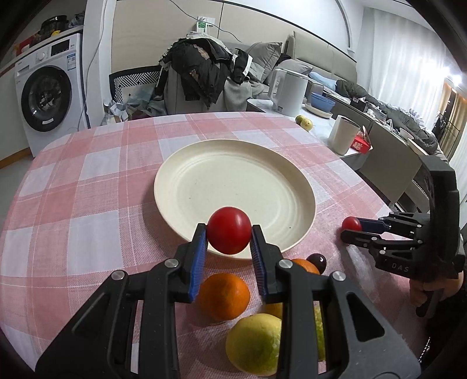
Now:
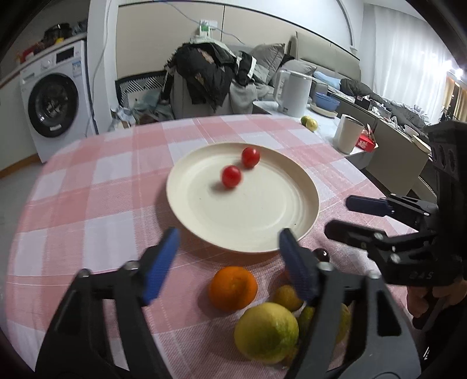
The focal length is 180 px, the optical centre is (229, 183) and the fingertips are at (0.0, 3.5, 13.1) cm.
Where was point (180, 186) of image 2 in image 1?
[169, 184]
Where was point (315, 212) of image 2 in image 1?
[312, 215]
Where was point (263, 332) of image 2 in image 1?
[256, 344]
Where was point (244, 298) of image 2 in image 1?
[236, 307]
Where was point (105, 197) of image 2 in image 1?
[92, 194]
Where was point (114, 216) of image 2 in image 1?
[100, 215]
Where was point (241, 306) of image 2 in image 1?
[232, 315]
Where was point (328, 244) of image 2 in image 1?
[325, 249]
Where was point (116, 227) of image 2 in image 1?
[101, 227]
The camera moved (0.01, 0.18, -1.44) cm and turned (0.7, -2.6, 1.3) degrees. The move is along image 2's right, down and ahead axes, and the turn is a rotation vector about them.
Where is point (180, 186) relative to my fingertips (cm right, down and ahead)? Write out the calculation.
In image 1: (169, 184)
Lens distortion: small
Without the rotation = (169, 184) rotated by (-0.7, 2.6, -1.3) degrees = (178, 187)
Shift in x = 178 - 180 = -2 px, too small to triangulate
Depth by eye ≈ 25.9 cm
Right of the camera ≈ -7.2 cm
Down from the camera ≈ 0.3 cm
From the fingertips = (right, down, depth) - fingertips = (-7.2, 0.3, 25.9) - (0.0, 3.5, 13.1) = (-7.2, -3.2, 12.8) cm
Between the fingers? no
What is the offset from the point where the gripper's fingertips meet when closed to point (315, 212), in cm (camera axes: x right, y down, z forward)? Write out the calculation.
In image 1: (312, 215)
Lens distortion: small
Without the rotation = (312, 215) rotated by (-0.7, 2.6, -1.3) degrees = (323, 216)
Shift in x = 323 - 315 = 8 px, too small to triangulate
Depth by eye ≈ 22.8 cm
Right of the camera ≈ 12.1 cm
Down from the camera ≈ 4.0 cm
From the fingertips = (right, down, depth) - fingertips = (12.1, 4.0, 22.8) - (0.0, 3.5, 13.1) = (12.1, 0.5, 9.7) cm
Between the fingers? no
